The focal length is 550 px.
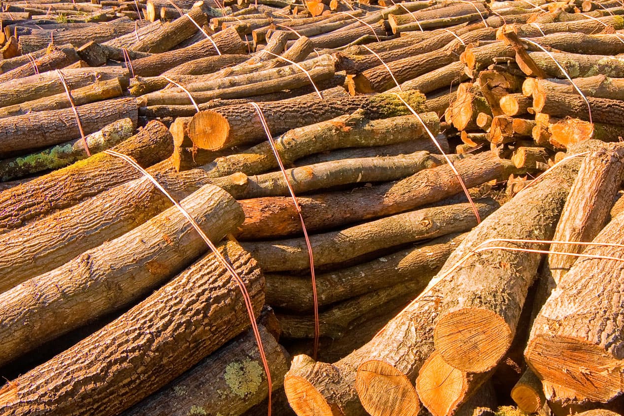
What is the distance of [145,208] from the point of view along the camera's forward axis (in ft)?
11.4

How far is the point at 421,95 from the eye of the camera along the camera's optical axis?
5099mm

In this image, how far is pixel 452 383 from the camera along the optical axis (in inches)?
98.9

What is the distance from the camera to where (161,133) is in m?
4.12

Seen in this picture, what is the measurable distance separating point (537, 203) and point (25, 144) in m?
3.81

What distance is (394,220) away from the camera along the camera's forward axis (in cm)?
407

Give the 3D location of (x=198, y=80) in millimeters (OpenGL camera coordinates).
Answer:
(-1117, 1254, -5351)

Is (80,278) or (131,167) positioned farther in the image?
(131,167)

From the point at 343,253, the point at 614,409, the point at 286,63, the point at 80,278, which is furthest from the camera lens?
the point at 286,63

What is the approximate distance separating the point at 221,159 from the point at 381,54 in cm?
280

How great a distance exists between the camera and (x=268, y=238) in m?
3.85

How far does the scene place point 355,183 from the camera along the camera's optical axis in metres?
4.31

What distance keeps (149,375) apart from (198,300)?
0.44 metres

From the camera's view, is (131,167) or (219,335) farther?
(131,167)

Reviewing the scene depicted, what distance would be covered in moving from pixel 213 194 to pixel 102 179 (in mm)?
974

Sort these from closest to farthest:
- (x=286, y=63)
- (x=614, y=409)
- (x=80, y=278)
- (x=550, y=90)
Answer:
(x=614, y=409), (x=80, y=278), (x=550, y=90), (x=286, y=63)

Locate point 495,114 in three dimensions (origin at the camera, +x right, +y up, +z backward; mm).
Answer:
(1674, 852, -4938)

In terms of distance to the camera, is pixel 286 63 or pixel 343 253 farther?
pixel 286 63

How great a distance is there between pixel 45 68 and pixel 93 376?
164 inches

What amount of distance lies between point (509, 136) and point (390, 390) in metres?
2.87

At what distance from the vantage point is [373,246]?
3.95 meters

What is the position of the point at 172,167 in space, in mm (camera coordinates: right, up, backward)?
(-995, 293, -3929)

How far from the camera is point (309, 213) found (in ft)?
12.8
